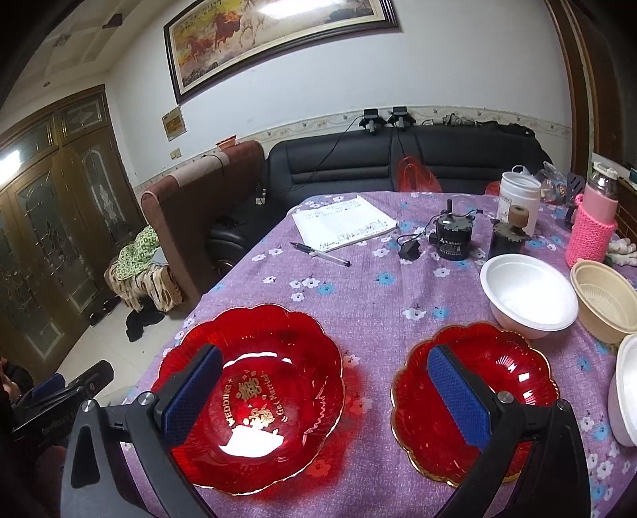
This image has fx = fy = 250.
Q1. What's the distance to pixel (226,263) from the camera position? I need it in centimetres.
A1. Approximately 128.0 cm

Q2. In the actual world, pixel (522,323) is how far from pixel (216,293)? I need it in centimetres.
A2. Approximately 40.8 cm

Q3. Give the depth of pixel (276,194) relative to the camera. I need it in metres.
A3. Approximately 1.477 m

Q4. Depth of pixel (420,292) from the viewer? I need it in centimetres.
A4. Approximately 30.0 cm

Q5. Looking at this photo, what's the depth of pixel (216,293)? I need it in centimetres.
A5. Approximately 37.0 cm

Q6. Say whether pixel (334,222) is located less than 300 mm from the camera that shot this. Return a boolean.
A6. False

